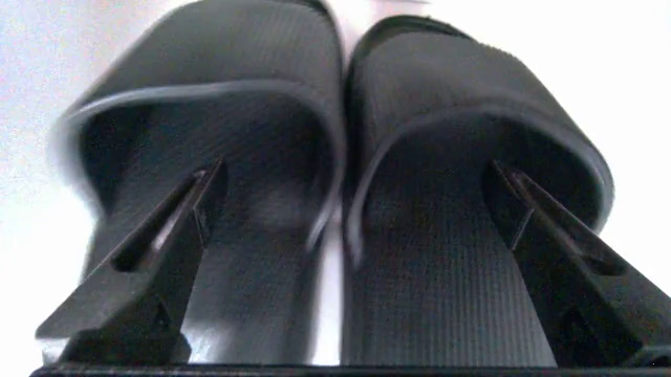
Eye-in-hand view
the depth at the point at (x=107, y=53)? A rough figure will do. 171 mm
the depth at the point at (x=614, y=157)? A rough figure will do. 185 mm
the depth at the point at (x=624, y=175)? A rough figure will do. 183 mm
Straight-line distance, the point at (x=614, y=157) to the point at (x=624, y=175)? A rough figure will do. 11 mm
